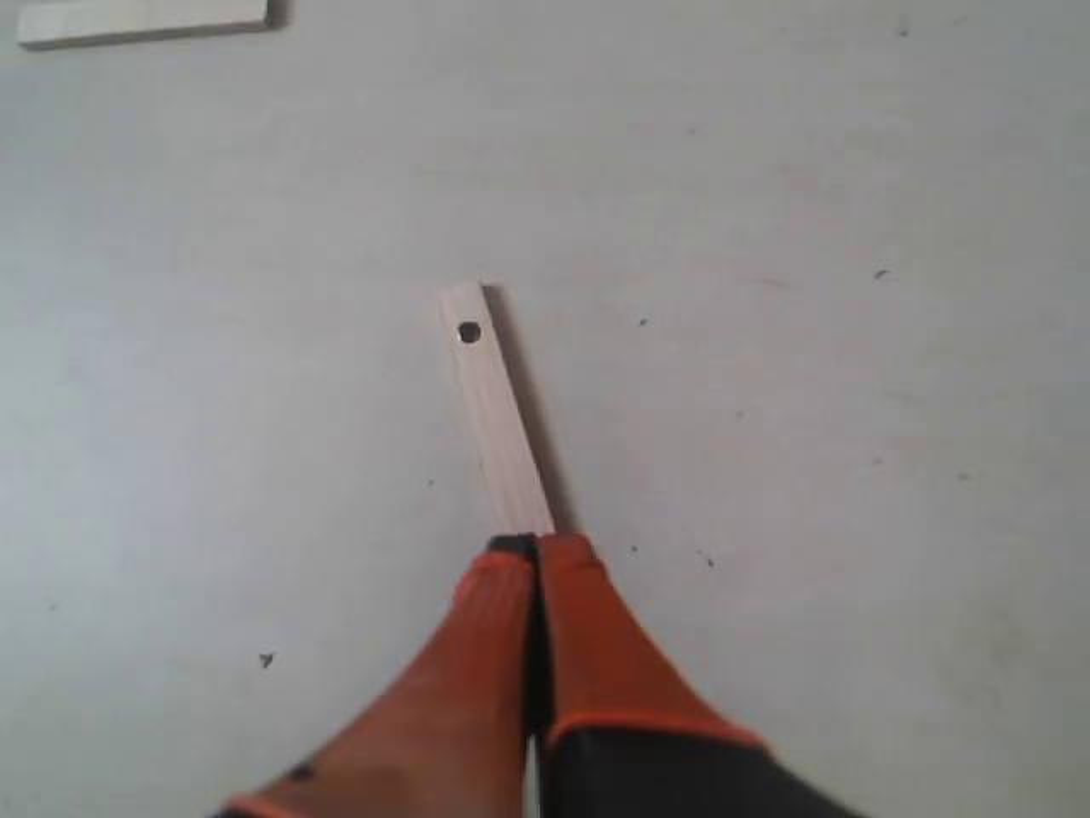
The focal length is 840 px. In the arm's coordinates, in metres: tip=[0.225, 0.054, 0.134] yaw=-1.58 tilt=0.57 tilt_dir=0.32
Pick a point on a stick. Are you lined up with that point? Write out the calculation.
Stick: pixel (508, 467)
Where the gripper would land: (627, 558)
Offset right in the picture ≈ -0.040 m
Offset up in the picture ≈ 0.029 m
Picture right, in the arm's axes = (cos(yaw), sin(yaw)) = (cos(-1.58), sin(-1.58)) = (-0.009, -1.000)
Picture up, in the arm's axes = (-sin(yaw), cos(yaw)) = (1.000, -0.009)
Move = offset right × picture right + offset up × picture up = -0.040 × (-0.009, -1.000) + 0.029 × (1.000, -0.009) = (0.029, 0.040) m
Goal = tip + move = (0.225, 0.054) + (0.029, 0.040) = (0.254, 0.094) m
Distance to move = √(0.029² + 0.040²) = 0.049 m
Lined up (within 0.02 m)? 0.049 ≥ 0.02, so no
